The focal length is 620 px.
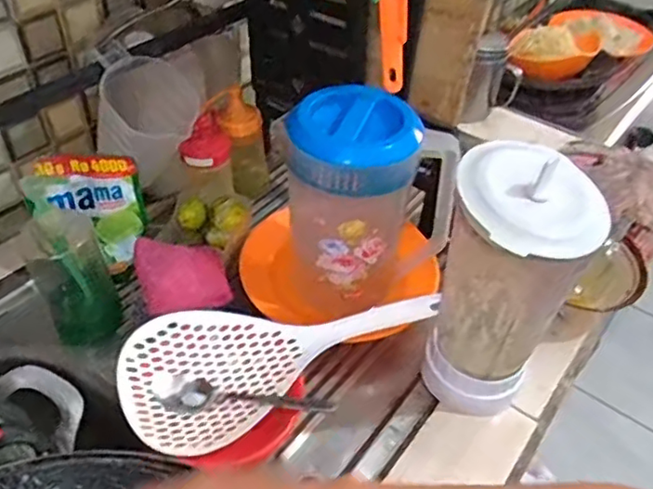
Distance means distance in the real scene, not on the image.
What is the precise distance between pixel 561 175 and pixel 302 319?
1.122ft

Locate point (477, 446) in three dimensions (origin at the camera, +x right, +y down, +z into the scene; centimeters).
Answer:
(13.8, 18.4, 56.9)

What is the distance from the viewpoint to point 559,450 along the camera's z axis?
1.542 metres

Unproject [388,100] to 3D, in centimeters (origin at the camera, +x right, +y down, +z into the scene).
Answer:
(5.9, -13.6, 58.3)

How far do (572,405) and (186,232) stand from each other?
4.086ft

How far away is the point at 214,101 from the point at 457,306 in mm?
390

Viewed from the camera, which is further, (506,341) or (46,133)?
(46,133)

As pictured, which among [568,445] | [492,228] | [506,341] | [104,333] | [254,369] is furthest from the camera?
[568,445]

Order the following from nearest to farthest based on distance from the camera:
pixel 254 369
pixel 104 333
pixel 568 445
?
pixel 254 369 → pixel 104 333 → pixel 568 445

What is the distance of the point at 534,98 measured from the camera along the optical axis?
121.0 cm

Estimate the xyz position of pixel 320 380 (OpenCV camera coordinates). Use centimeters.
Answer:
(-0.6, 14.9, 68.1)

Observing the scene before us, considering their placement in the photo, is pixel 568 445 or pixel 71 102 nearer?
pixel 71 102

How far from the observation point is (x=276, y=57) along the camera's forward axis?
0.767 metres

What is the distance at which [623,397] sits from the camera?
1786mm

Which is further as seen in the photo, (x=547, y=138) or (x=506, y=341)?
(x=547, y=138)

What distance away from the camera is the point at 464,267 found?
19.42 inches

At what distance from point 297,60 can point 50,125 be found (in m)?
0.294

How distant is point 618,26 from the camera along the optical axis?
1.320 m

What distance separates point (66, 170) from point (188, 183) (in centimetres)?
17.7

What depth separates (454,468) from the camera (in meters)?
0.548

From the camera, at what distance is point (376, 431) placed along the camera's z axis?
60.7 cm

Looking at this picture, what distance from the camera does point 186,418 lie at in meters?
0.551

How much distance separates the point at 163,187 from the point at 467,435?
0.488 meters
